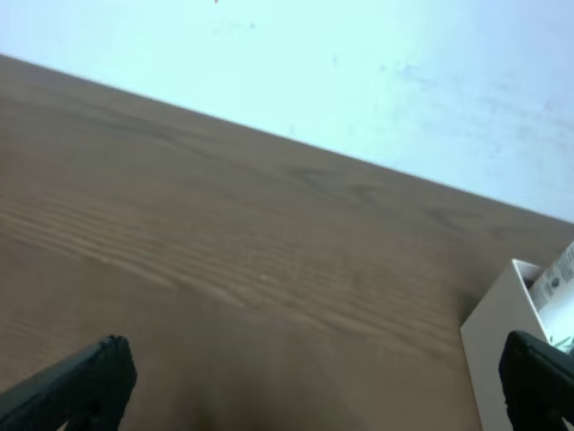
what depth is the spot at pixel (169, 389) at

25.9 centimeters

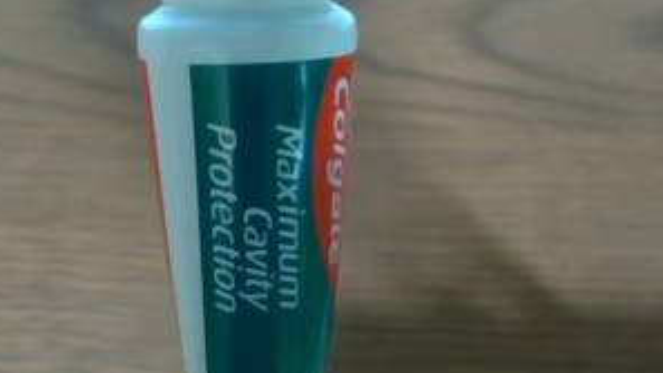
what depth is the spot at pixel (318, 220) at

6.6 centimeters

